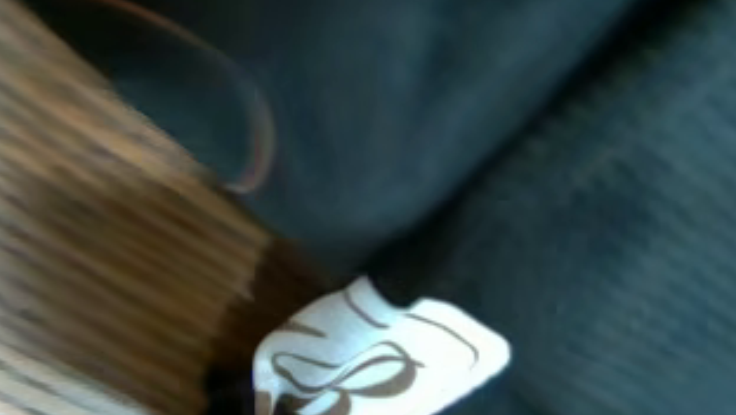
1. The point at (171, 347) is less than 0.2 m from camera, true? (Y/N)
Y
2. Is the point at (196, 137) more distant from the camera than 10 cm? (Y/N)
N
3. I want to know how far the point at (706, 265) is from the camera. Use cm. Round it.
Its depth is about 10 cm.
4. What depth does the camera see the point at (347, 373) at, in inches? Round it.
It's about 4 in away.
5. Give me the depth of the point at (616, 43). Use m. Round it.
Depth: 0.09 m.
